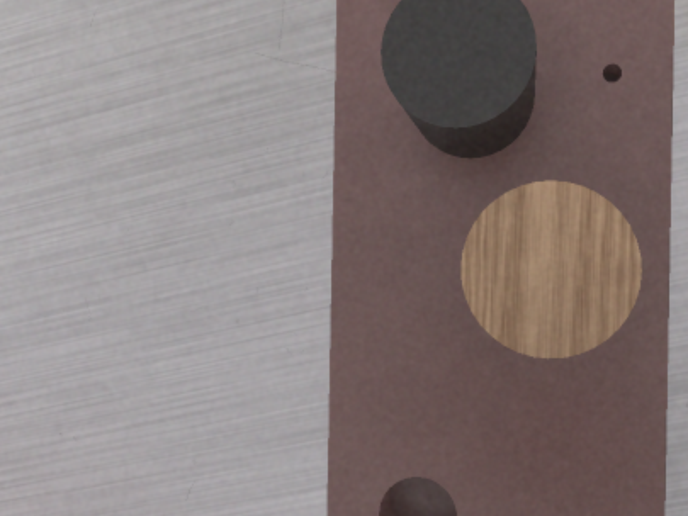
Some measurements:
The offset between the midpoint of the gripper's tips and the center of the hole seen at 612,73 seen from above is 0.100 m.
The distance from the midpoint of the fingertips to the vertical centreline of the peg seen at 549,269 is 0.041 m.
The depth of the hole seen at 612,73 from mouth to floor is 0.009 m.
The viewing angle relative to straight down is 13 degrees.
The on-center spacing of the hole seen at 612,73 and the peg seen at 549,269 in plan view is 0.059 m.
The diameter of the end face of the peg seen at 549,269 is 0.038 m.
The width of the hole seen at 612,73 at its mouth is 0.005 m.
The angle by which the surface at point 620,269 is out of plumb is 90 degrees.
